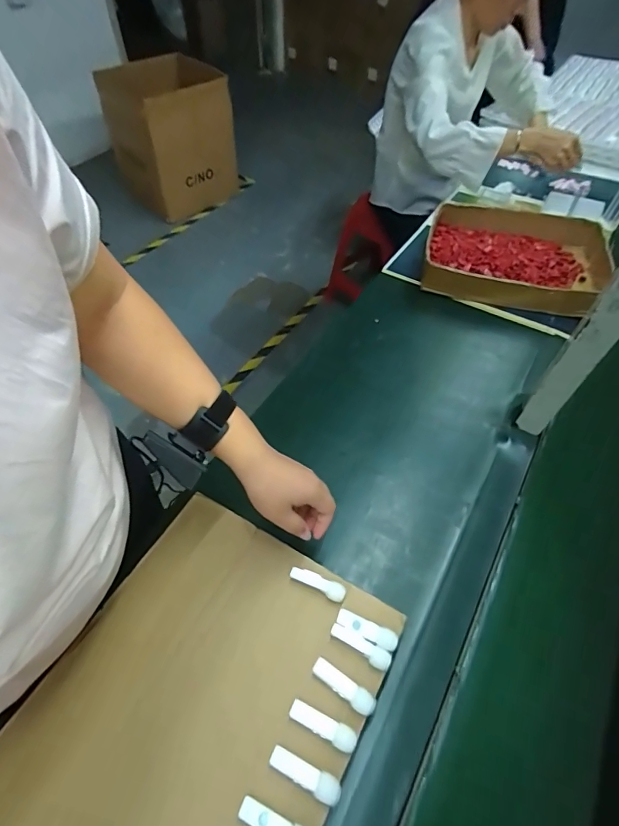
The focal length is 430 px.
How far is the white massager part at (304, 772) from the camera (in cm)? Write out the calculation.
Edges: (271, 753), (339, 797)
Actual span: about 7.2 cm
Span in the image = sqrt((339 - 271)^2 + (797 - 753)^2) = 81 px
Depth = focal length * actual span / span in the image = 430 * 7.2 / 81 = 38.2 cm
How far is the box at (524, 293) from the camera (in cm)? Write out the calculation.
Edges: (425, 247), (613, 272)
Actual span: about 40.3 cm
Span in the image = sqrt((613 - 425)^2 + (272 - 247)^2) = 190 px
Depth = focal length * actual span / span in the image = 430 * 40.3 / 190 = 91.2 cm
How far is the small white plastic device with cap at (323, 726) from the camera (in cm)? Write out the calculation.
Edges: (292, 704), (356, 746)
Actual span: about 7.2 cm
Span in the image = sqrt((356 - 292)^2 + (746 - 704)^2) = 77 px
Depth = focal length * actual span / span in the image = 430 * 7.2 / 77 = 40.2 cm
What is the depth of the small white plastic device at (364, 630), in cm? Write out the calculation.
Edges: (338, 614), (397, 645)
Actual span: about 7.1 cm
Span in the image = sqrt((397 - 338)^2 + (645 - 614)^2) = 67 px
Depth = focal length * actual span / span in the image = 430 * 7.1 / 67 = 45.6 cm
